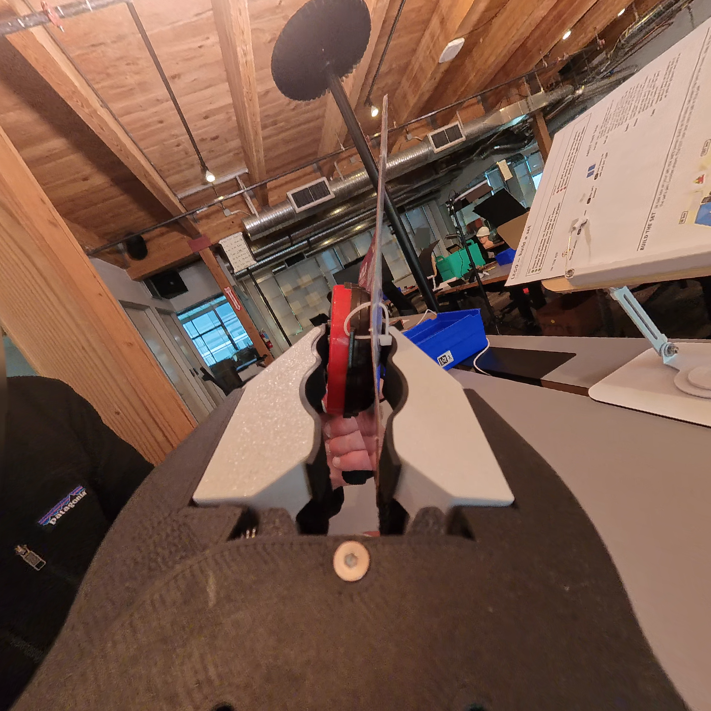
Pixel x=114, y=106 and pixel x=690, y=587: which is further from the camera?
Pixel x=114, y=106

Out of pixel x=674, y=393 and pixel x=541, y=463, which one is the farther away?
Pixel x=674, y=393

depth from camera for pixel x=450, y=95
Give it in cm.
Approximately 482.4 cm

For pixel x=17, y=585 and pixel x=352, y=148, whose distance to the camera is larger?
Pixel x=352, y=148

